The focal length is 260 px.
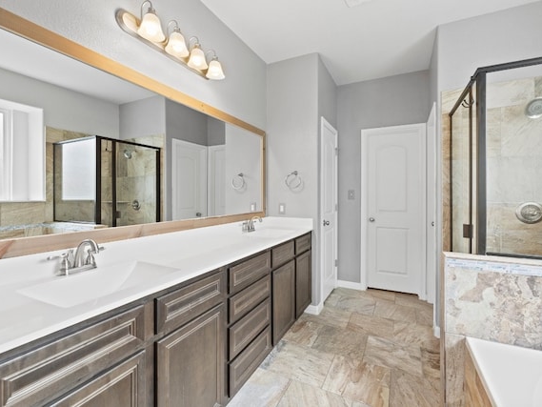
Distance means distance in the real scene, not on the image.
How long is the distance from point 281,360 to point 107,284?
135 cm

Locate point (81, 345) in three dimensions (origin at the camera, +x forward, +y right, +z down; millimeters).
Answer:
(819, -572, 430)

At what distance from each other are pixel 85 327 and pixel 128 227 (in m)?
0.76

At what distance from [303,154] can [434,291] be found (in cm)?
179

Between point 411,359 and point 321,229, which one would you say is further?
point 321,229

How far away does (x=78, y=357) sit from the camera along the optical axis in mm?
814

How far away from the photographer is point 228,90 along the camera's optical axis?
2316mm

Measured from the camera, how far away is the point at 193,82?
1.94 metres

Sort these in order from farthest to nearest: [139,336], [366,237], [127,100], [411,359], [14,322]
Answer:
[366,237]
[411,359]
[127,100]
[139,336]
[14,322]

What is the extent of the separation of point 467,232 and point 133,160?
2.33 metres

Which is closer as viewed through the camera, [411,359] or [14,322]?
[14,322]

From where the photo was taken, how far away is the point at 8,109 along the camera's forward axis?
3.57 feet

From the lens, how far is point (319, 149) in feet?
8.88

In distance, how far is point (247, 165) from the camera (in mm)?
2596

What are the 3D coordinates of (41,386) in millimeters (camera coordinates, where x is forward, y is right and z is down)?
(734, -618, 494)

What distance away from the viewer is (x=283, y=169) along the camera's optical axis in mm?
2815

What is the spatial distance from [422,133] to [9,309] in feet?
11.5

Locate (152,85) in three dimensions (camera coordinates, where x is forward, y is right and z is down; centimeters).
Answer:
(163, -72, -72)

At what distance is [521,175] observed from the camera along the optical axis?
1.97 meters

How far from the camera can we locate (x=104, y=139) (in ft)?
4.74

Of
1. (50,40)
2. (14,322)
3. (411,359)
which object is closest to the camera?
(14,322)

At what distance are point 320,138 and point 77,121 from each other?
2042 mm

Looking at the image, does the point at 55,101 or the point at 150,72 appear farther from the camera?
the point at 150,72
